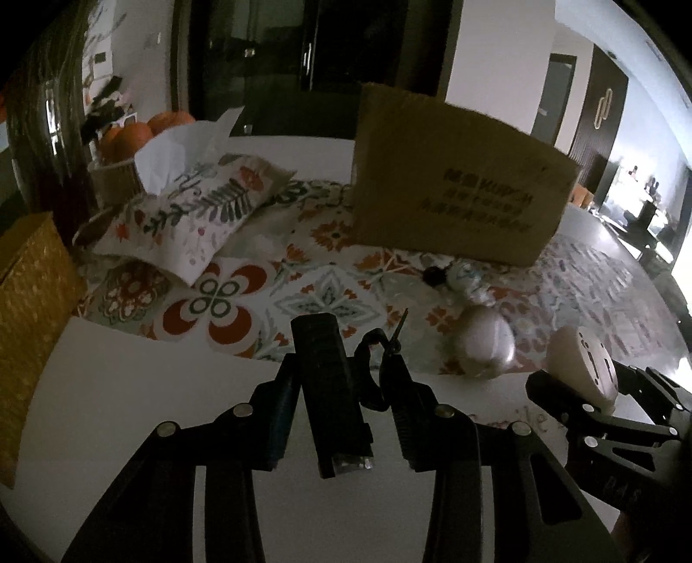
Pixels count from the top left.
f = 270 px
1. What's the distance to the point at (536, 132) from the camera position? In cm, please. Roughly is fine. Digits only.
215
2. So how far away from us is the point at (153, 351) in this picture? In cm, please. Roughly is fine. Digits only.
16
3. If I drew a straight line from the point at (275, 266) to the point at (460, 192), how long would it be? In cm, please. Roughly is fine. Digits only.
18
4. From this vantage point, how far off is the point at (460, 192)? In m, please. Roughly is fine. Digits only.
0.21
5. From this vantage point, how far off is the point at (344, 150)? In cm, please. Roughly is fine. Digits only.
50
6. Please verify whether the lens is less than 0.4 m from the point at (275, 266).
yes
